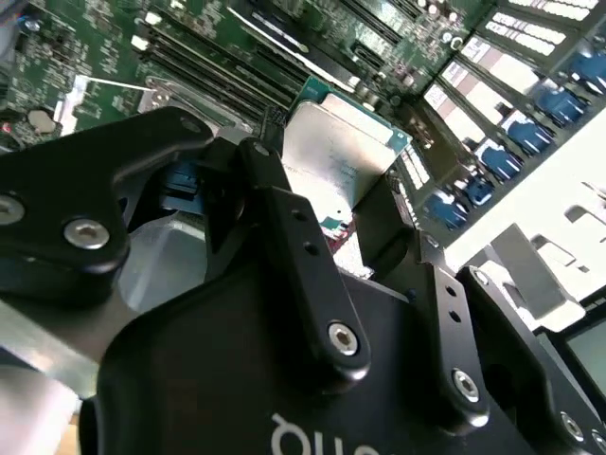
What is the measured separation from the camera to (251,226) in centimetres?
9.5

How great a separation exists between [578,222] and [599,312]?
48.96 inches

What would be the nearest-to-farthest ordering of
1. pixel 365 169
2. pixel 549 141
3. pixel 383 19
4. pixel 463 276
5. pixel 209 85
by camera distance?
1. pixel 463 276
2. pixel 365 169
3. pixel 549 141
4. pixel 383 19
5. pixel 209 85

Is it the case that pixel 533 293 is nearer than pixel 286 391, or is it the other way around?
pixel 286 391

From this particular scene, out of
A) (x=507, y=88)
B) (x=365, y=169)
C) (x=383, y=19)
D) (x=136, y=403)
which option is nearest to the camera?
(x=136, y=403)

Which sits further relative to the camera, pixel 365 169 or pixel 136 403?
pixel 365 169

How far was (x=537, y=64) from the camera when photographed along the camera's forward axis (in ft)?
0.682

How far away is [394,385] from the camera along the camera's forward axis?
0.074 metres

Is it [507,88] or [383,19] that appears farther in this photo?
[383,19]

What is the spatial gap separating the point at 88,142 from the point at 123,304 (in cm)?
3.7

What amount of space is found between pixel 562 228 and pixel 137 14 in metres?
0.463

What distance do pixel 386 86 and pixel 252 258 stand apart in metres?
0.264

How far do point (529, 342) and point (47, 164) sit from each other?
0.124 meters

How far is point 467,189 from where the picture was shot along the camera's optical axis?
234 mm

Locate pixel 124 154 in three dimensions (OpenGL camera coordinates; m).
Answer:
(-0.039, 0.016, -0.083)

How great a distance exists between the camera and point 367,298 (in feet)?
0.299

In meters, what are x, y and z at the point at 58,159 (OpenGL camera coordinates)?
(-0.048, 0.013, -0.073)

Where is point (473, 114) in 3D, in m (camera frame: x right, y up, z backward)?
(0.111, 0.072, -0.239)

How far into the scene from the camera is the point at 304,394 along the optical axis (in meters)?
0.064

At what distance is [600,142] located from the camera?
0.175 meters

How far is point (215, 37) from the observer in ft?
0.922

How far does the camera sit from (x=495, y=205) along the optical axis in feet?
0.647

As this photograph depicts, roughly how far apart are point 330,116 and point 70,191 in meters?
0.094
